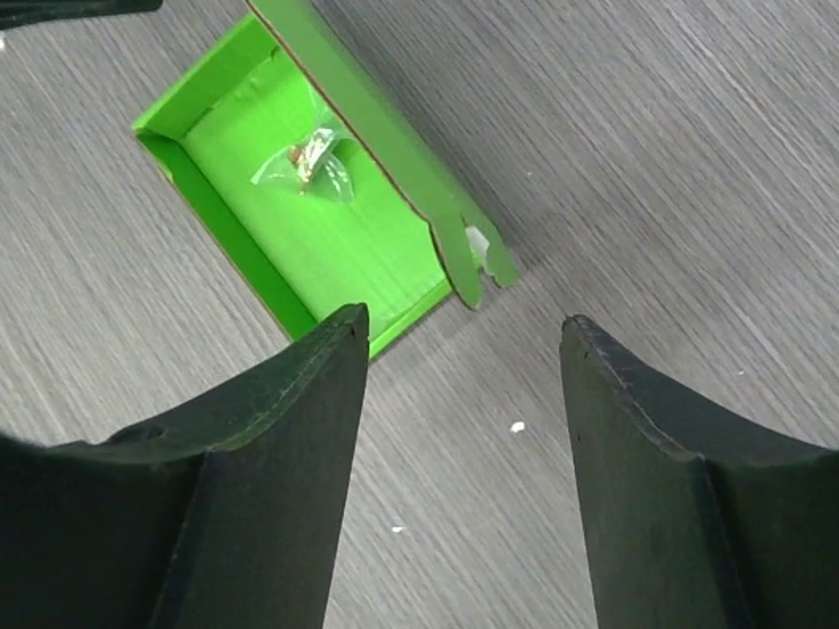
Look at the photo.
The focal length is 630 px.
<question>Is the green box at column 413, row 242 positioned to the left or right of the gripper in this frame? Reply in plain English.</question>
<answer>With respect to the fingers, the green box is located on the left.</answer>
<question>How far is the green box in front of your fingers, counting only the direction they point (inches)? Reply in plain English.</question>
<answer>Only counting the approach direction, the green box is forward of the fingertip plane by 2.9 in.</answer>
